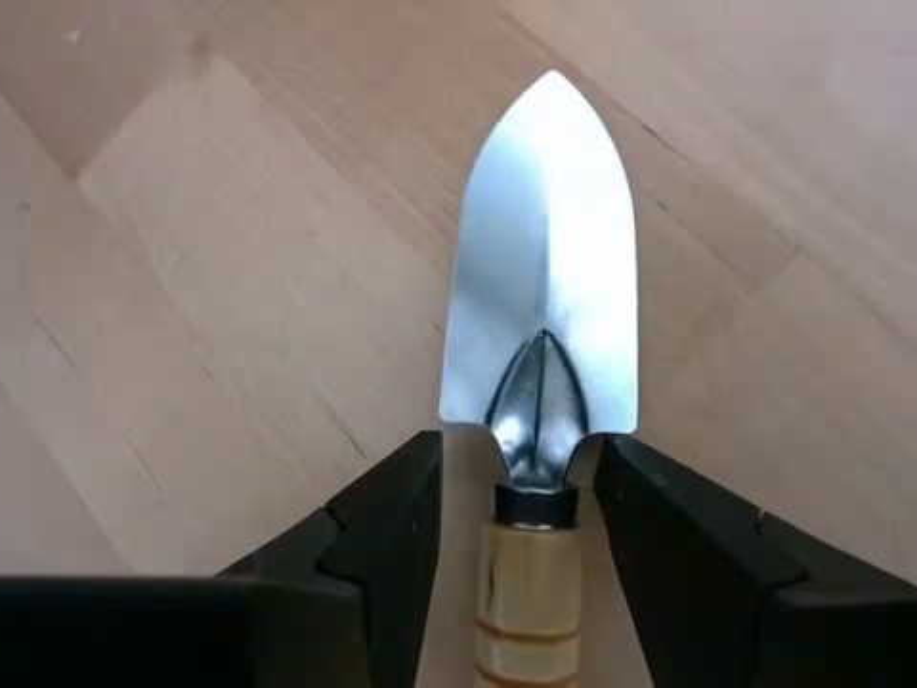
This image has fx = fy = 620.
**Question:** Give the distance from the end effector fingertips to the wooden-handled trowel at (x=539, y=364). (in mm)
**Answer:** ~18 mm

